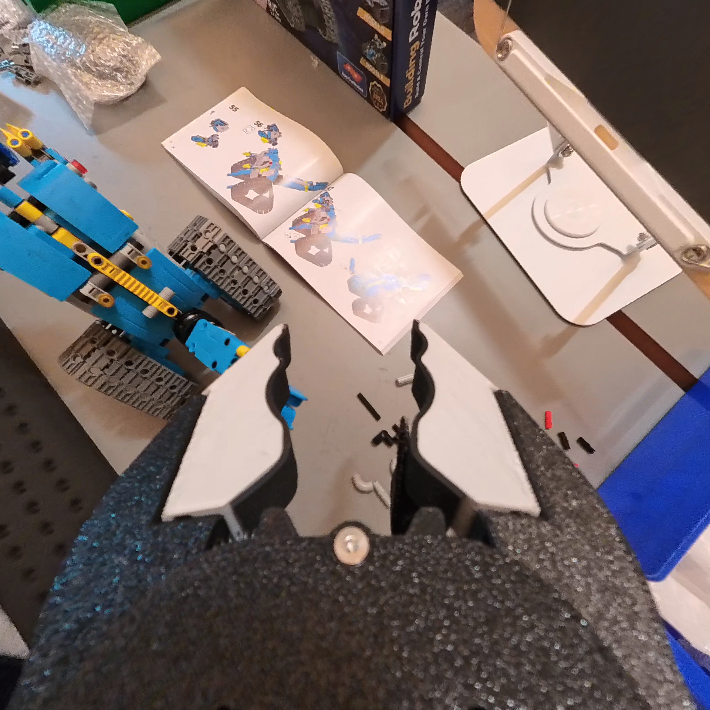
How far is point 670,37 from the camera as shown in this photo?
0.16 metres

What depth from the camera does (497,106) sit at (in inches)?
14.82

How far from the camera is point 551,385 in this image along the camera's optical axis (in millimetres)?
294

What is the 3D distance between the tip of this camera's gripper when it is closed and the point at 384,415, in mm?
154

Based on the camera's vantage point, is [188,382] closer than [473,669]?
No

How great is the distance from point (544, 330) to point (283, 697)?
345mm

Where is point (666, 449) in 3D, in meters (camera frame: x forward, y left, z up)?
(0.244, -0.256, -0.077)

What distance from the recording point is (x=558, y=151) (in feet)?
1.09

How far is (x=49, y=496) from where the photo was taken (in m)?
0.25

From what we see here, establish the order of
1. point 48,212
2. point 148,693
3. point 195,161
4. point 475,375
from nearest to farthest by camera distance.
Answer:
point 148,693 → point 475,375 → point 48,212 → point 195,161

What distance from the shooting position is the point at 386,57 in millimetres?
307

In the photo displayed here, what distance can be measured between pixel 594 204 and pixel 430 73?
267 millimetres

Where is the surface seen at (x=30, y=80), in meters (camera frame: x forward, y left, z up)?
(0.371, 0.404, 0.343)

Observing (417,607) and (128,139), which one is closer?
(417,607)

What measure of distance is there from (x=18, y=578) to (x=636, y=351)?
578 millimetres

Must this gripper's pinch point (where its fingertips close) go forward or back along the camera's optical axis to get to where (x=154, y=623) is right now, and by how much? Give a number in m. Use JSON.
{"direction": "back", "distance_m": 0.109}

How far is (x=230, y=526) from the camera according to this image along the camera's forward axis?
0.206 feet

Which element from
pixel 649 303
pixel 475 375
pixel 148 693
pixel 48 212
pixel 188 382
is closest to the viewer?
pixel 148 693

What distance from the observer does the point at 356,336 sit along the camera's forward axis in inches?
11.98

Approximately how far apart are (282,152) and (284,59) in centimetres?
17.5

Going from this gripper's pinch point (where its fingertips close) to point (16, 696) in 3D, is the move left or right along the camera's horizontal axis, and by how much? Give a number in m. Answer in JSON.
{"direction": "left", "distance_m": 0.045}

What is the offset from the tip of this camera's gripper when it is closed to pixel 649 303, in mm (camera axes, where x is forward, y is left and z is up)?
(162, -312, 40)

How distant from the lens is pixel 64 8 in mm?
347

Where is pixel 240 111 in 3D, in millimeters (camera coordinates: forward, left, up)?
(365, 140, 299)

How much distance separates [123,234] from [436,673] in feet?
0.80

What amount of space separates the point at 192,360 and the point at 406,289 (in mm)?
230

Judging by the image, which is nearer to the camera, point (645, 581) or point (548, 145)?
point (645, 581)
